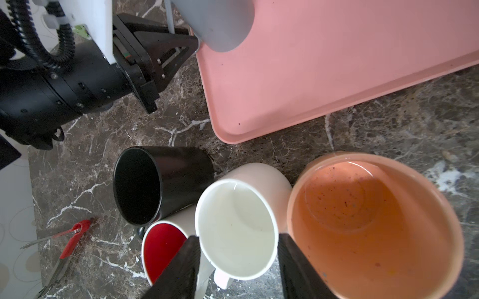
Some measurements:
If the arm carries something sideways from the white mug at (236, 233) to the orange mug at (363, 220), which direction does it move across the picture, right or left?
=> right
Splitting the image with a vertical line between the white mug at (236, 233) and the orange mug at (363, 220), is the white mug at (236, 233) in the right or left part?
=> left
